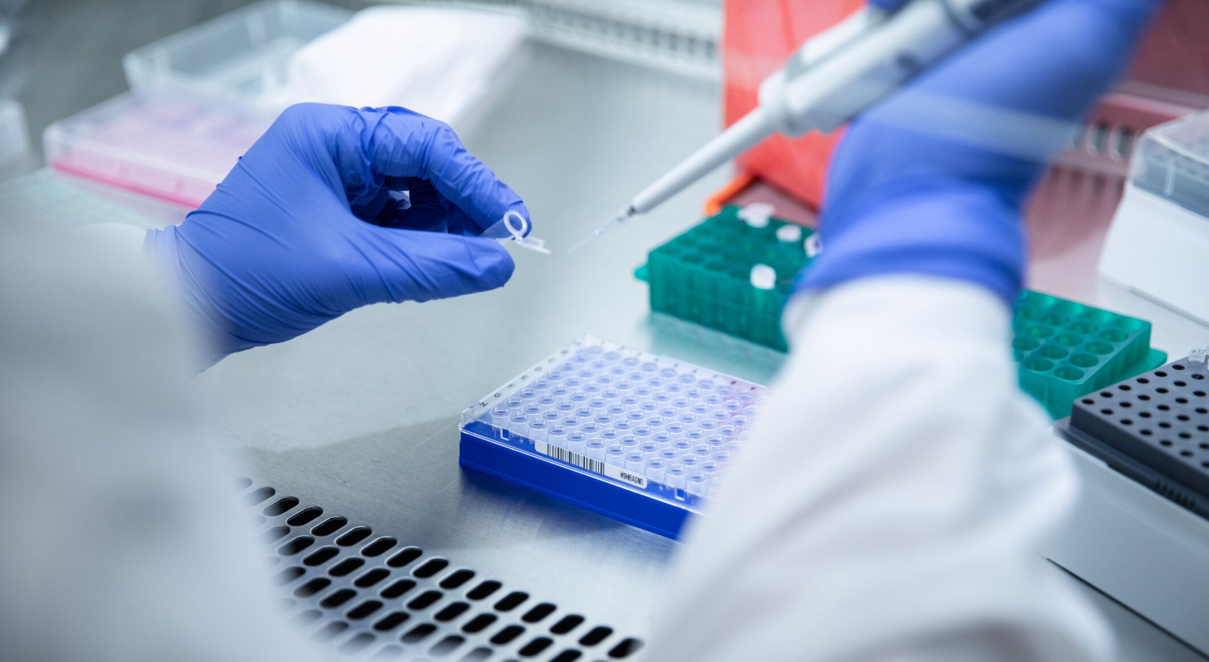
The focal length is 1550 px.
farthest of the green tube rack at (754, 312) and the barcode label on plate ... The green tube rack
real length of the green tube rack at (754, 312) ... 239mm
the barcode label on plate length estimate ... 46mm
